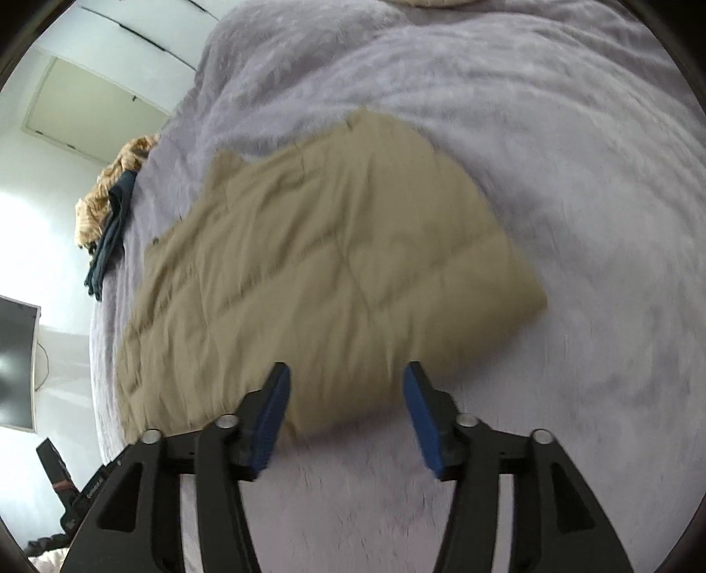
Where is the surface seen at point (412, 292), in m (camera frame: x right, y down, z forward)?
(0.031, -0.006, 0.127)

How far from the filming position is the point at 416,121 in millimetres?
188

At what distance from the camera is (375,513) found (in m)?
0.17

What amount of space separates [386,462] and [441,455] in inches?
5.25

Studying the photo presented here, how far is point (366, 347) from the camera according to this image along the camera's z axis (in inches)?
5.30

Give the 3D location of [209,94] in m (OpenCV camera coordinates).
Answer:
(-0.304, -0.461, 0.415)

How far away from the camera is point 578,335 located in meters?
0.11

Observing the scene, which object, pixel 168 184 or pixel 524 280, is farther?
pixel 168 184

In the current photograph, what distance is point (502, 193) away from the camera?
145 mm

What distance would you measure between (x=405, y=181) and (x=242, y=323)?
13.8 centimetres

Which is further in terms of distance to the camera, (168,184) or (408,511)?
(168,184)

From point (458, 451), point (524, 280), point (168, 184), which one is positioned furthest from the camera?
point (168, 184)

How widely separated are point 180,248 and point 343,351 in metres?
0.22

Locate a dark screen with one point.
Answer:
[16, 361]

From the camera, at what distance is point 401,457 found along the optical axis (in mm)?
173

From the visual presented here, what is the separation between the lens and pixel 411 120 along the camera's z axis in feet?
0.63

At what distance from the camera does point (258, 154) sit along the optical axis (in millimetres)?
294

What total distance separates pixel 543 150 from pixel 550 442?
180mm
